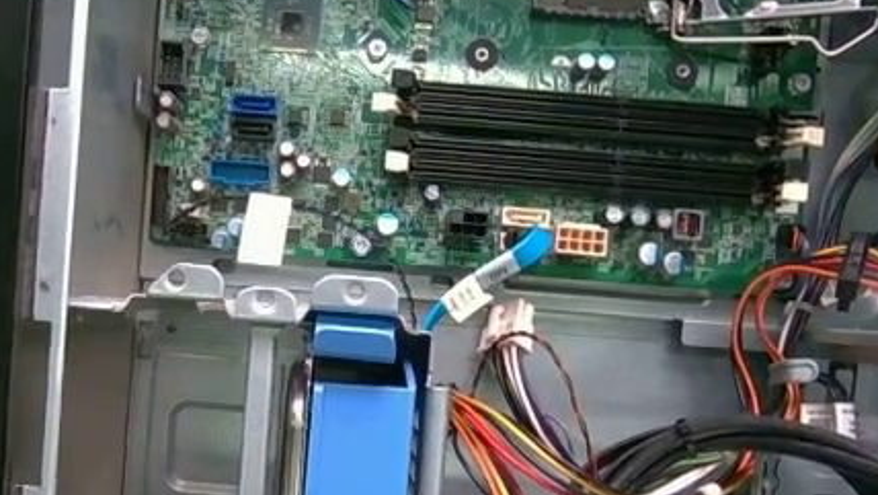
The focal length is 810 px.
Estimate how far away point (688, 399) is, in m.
0.314
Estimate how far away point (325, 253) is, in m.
0.305
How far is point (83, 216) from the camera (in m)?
0.238
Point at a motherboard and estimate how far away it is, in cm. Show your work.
Location: (454, 35)
Endpoints: (163, 14), (820, 61)
Apparent size = sqrt((820 - 163)^2 + (61 - 14)^2) = 659 px
Real size: about 24.4 cm
Distance = focal length * real size / apparent size = 810 * 24.4 / 659 = 30.0 cm
